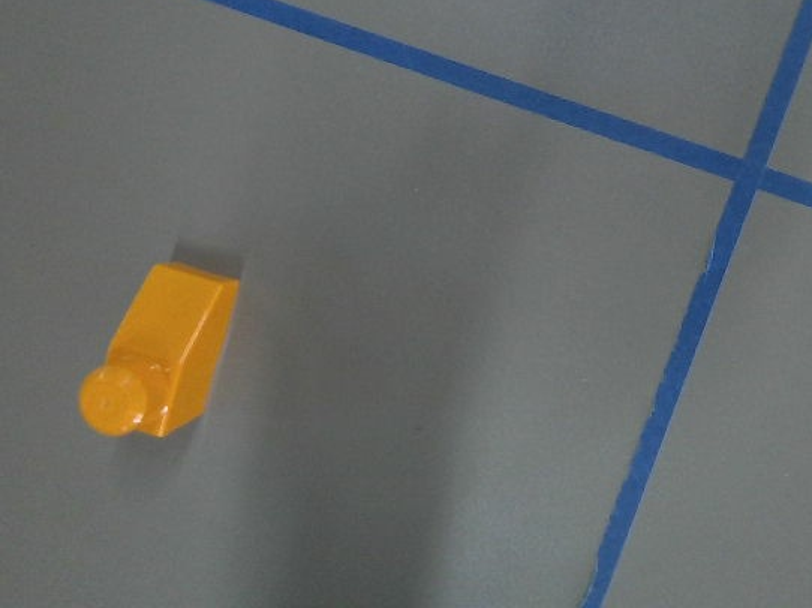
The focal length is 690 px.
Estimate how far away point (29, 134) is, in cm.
30.8
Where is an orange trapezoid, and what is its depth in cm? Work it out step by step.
Location: (158, 354)
Edges: (133, 431), (183, 266)
Size in pixels = sqrt((183 - 133)^2 + (431 - 266)^2) = 172 px
Real size: about 6.8 cm
Distance from the camera = focal length * real size / size in pixels = 690 * 6.8 / 172 = 27.3 cm
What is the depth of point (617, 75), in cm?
29.8
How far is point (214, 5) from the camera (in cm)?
30.3
